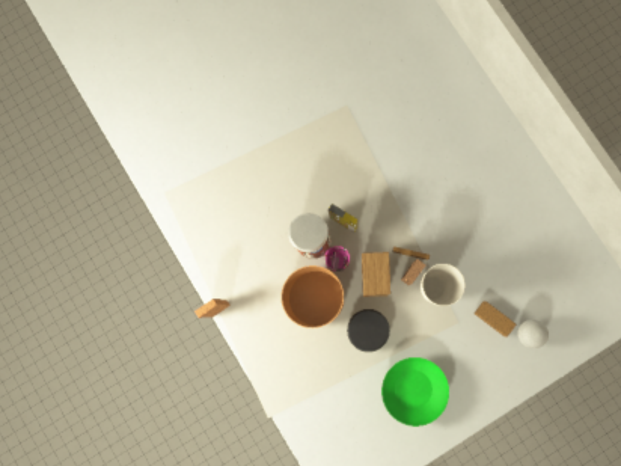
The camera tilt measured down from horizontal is 78°.
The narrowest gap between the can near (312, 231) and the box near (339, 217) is 23 millimeters.
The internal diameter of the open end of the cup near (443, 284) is 74 millimeters.
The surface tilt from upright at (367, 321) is 90°.
